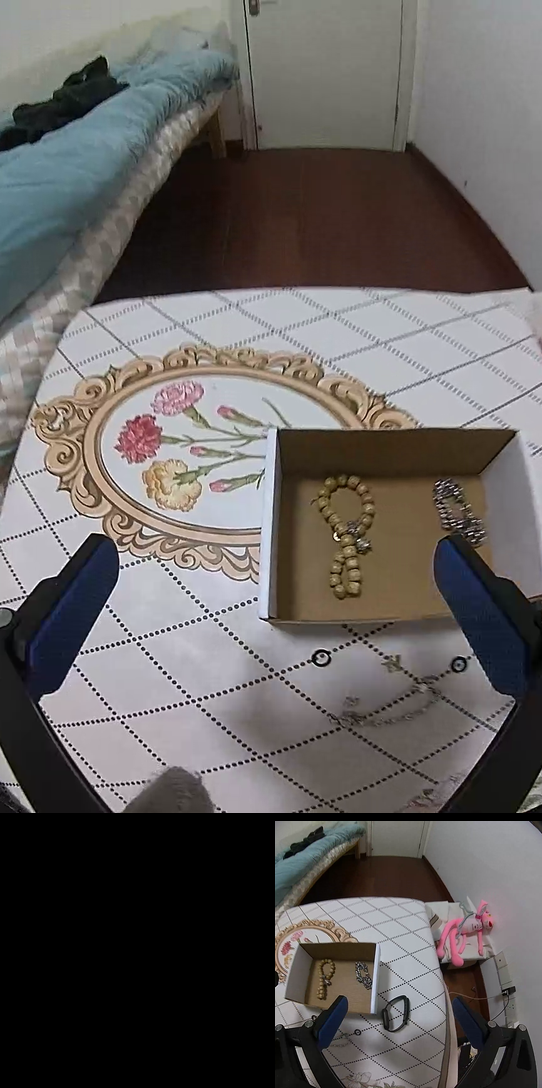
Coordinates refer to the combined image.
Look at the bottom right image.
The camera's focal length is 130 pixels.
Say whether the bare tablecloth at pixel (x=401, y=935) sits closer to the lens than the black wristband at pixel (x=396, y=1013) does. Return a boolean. False
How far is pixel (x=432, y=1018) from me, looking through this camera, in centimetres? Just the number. 23.3
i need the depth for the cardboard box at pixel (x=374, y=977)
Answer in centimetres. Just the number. 18.6
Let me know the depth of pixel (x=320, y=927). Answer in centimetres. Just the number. 29.4
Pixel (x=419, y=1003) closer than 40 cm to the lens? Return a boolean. True
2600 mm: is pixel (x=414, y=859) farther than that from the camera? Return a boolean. False
